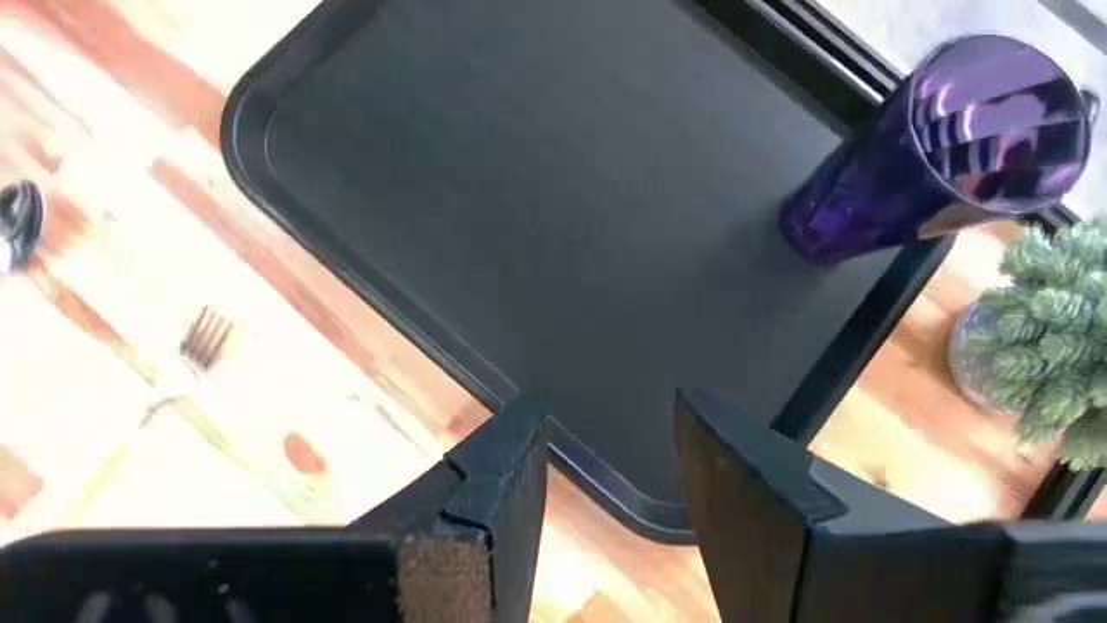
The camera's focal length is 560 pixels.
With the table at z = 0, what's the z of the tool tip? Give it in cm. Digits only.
28.3
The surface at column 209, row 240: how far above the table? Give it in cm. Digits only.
0.0
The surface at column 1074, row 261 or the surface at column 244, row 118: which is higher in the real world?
surface at column 1074, row 261
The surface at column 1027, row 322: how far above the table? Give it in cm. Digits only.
9.6
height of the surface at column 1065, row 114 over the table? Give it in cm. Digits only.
15.6
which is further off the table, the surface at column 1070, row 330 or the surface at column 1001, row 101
surface at column 1001, row 101
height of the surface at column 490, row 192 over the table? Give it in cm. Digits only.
0.0
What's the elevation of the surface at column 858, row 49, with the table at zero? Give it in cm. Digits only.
1.7
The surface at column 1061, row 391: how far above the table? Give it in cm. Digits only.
9.6
